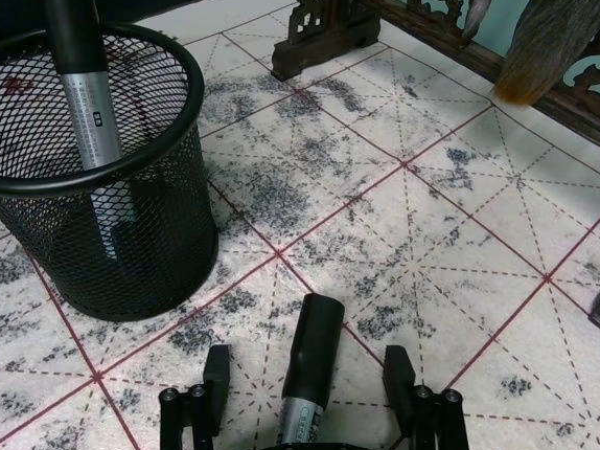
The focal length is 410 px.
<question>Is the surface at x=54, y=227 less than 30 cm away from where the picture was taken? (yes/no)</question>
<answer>yes</answer>
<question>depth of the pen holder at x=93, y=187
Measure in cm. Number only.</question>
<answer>11.5</answer>
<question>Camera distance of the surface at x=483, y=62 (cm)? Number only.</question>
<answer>22.7</answer>
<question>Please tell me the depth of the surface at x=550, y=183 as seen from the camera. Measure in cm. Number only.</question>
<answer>25.4</answer>
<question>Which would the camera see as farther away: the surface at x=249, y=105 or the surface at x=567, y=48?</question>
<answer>surface at x=249, y=105</answer>
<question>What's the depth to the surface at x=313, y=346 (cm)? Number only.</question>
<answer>16.8</answer>
